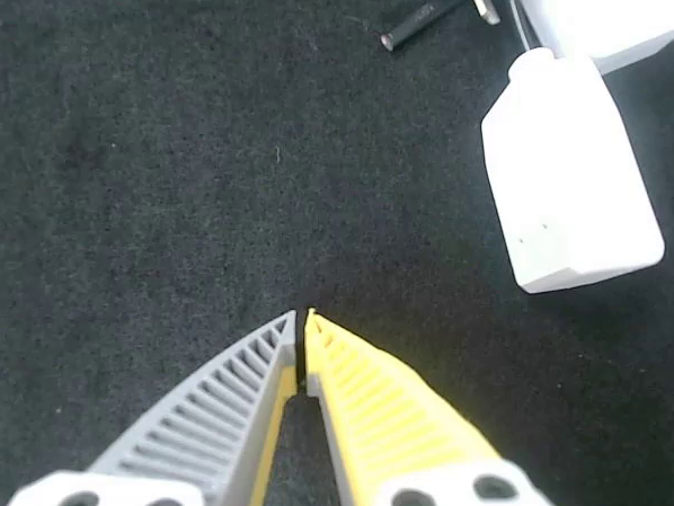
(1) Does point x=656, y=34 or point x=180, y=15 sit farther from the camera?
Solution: point x=180, y=15
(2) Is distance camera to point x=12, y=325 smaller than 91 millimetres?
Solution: no
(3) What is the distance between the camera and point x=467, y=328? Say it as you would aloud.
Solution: one hundred thirty-four millimetres
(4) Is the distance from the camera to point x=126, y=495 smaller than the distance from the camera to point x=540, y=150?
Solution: yes
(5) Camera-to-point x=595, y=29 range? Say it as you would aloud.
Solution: one hundred nineteen millimetres
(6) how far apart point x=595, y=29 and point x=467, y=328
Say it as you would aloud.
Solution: seventy-seven millimetres
